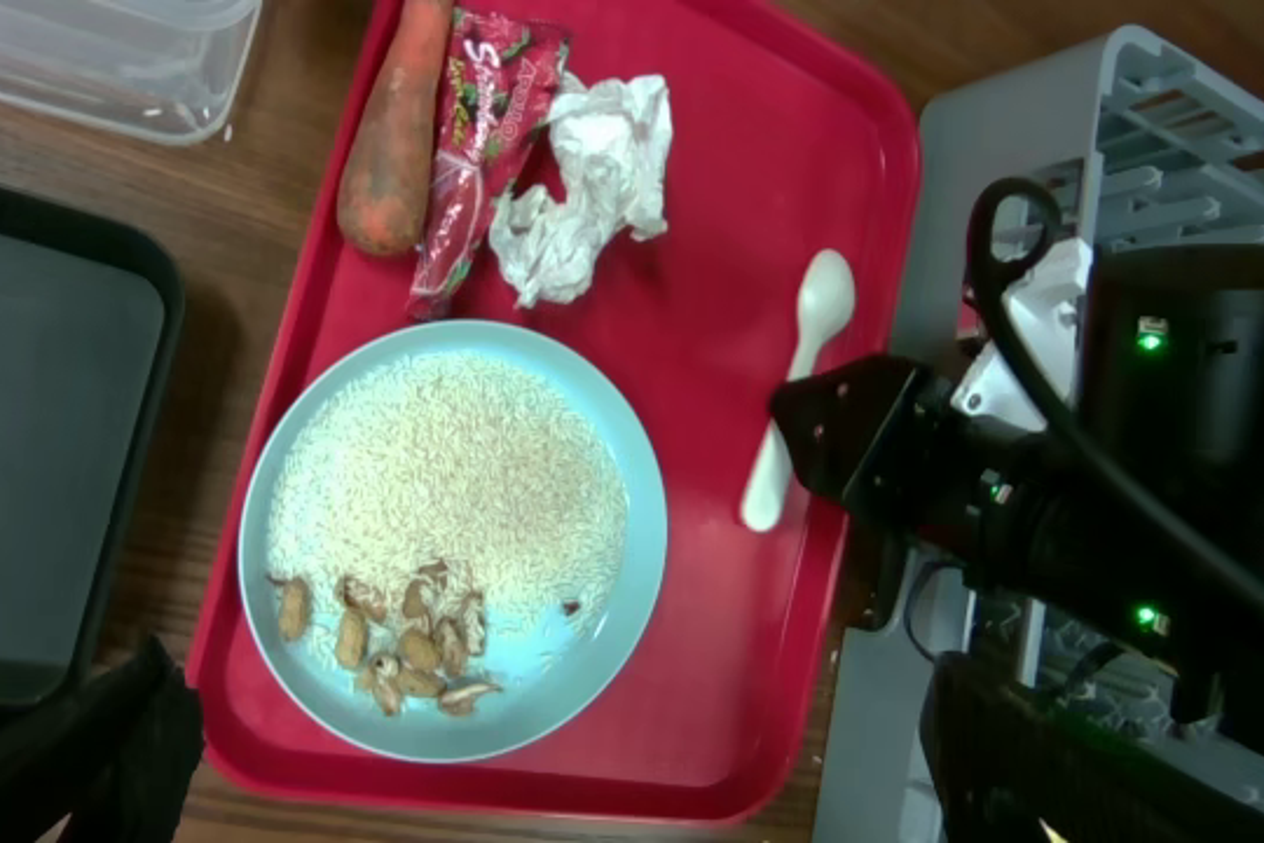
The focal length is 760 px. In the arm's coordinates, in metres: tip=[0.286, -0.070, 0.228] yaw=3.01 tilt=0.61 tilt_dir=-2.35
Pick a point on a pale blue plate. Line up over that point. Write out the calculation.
Pale blue plate: pixel (635, 563)
Spot straight below the gripper: (341, 512)
Offset right in the image ≈ 0.135 m
Offset up in the image ≈ -0.028 m
Image right, in the arm's axes = (cos(yaw), sin(yaw)) = (cos(3.01), sin(3.01)) = (-0.991, 0.131)
Image up, in the arm's axes = (-sin(yaw), cos(yaw)) = (-0.131, -0.991)
Move = offset right × image right + offset up × image up = 0.135 × (-0.991, 0.131) + (-0.028) × (-0.131, -0.991) = (-0.130, 0.045) m
Target = tip + move = (0.286, -0.070) + (-0.130, 0.045) = (0.156, -0.025) m
Distance to move = √((-0.130)² + 0.045²) = 0.138 m
Lined up to begin with (within 0.02 m)? 0.138 ≥ 0.02, so no
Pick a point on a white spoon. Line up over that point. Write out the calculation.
White spoon: pixel (822, 300)
Spot straight below the gripper: (341, 512)
Offset right in the image ≈ 0.252 m
Offset up in the image ≈ 0.106 m
Image right, in the arm's axes = (cos(yaw), sin(yaw)) = (cos(3.01), sin(3.01)) = (-0.991, 0.131)
Image up, in the arm's axes = (-sin(yaw), cos(yaw)) = (-0.131, -0.991)
Move = offset right × image right + offset up × image up = 0.252 × (-0.991, 0.131) + 0.106 × (-0.131, -0.991) = (-0.264, -0.072) m
Target = tip + move = (0.286, -0.070) + (-0.264, -0.072) = (0.022, -0.142) m
Distance to move = √((-0.264)² + (-0.072)²) = 0.274 m
Lined up to begin with (within 0.02 m)? 0.274 ≥ 0.02, so no
